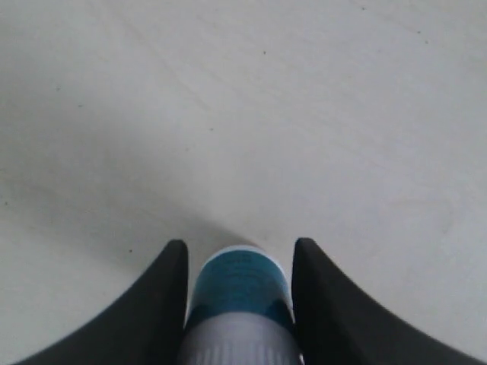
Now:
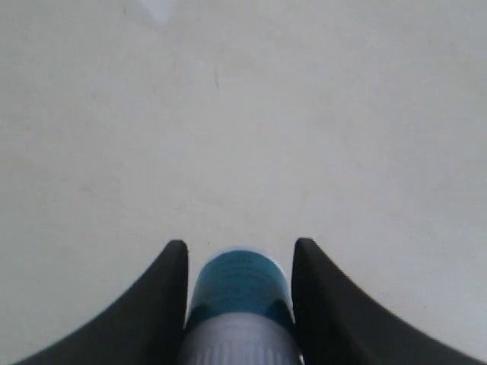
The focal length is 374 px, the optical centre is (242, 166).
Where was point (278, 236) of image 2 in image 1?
hidden
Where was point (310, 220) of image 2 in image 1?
[437, 275]
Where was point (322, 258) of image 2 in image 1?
on the gripper
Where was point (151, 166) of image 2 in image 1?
[111, 173]
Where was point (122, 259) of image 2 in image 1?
hidden
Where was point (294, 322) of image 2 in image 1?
on the gripper
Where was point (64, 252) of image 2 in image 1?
out of view
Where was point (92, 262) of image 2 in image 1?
[21, 343]
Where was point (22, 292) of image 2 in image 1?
out of view
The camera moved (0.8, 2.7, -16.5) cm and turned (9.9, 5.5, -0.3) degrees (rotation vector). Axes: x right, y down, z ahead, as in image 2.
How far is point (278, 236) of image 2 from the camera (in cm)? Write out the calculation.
In image 1: hidden, so can't triangulate
Depth by eye: about 31.7 cm
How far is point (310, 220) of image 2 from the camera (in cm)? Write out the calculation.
In image 1: (437, 275)
Lens distortion: small
Without the rotation = (437, 275) rotated by (-9.9, -5.5, 0.3) degrees = (404, 344)
Disparity in y = 344 - 220 = 124 px
Pixels from centre = 344 - 166 = 178 px
Depth = (focal length * move down - pixels from centre * move ahead) / disparity = (374 * 2.7 - 178 * (-16.5)) / 124 = (1009.8 - (-2937)) / 124 = 3946.8 / 124 = 31.8 cm
